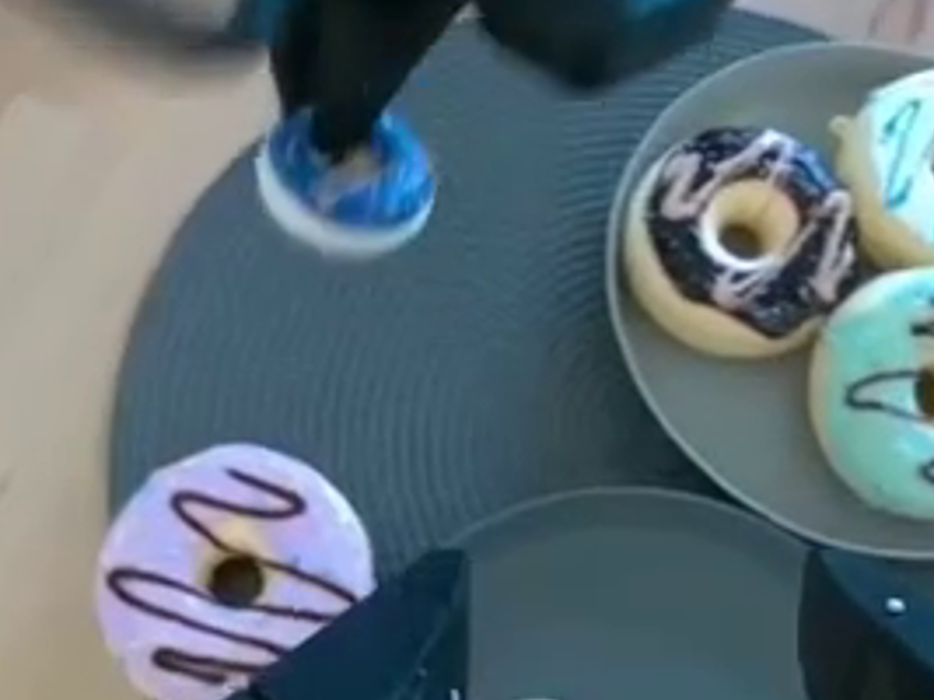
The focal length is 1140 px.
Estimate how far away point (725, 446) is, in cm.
38.5
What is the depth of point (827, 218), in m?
0.386
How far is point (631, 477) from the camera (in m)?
0.387
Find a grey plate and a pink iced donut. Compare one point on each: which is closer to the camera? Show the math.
Grey plate: at (725, 400), depth ≈ 39.2 cm
Pink iced donut: at (236, 551), depth ≈ 34.1 cm
Depths: 34.1 < 39.2
Closer: pink iced donut
